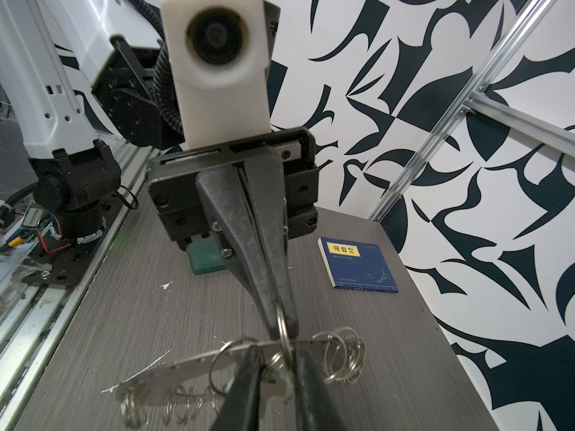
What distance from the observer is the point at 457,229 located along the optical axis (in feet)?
2.062

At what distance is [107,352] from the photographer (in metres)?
0.295

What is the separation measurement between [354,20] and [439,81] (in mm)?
275

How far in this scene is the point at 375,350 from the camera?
0.457m

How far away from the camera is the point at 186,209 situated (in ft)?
0.462

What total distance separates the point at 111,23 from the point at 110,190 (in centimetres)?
21.7

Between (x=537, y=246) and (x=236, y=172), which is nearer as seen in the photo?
(x=236, y=172)

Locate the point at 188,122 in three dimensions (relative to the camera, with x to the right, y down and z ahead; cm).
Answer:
(-5.3, -4.6, 12.7)

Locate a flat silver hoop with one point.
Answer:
(181, 367)

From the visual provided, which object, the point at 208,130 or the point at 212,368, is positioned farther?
the point at 208,130

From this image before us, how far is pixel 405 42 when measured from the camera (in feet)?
1.882

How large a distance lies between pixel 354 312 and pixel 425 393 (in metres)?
0.167

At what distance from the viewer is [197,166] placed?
127 mm

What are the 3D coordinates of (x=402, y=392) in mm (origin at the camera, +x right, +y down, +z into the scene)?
(198, 285, 419)

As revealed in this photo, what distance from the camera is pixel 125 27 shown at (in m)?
0.205

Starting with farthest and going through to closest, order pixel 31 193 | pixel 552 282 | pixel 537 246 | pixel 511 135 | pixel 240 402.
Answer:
pixel 511 135 → pixel 537 246 → pixel 552 282 → pixel 31 193 → pixel 240 402

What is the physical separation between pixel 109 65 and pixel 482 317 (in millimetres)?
745

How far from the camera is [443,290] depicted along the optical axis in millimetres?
625
